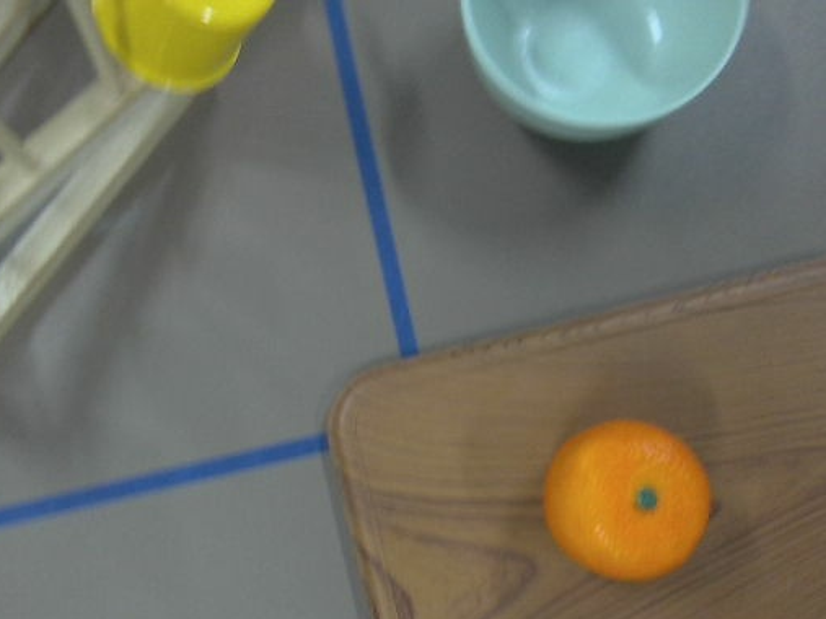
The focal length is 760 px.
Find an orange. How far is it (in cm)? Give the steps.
Position in the image: (629, 500)
Edge pixels: (544, 501), (712, 501)
Apparent size = 712 - 544 = 168 px
True size: about 7.2 cm
Distance from the camera = focal length * true size / apparent size = 760 * 7.2 / 168 = 32.6 cm
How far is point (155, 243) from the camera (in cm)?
41.6
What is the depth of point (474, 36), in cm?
36.5
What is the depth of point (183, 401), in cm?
40.6
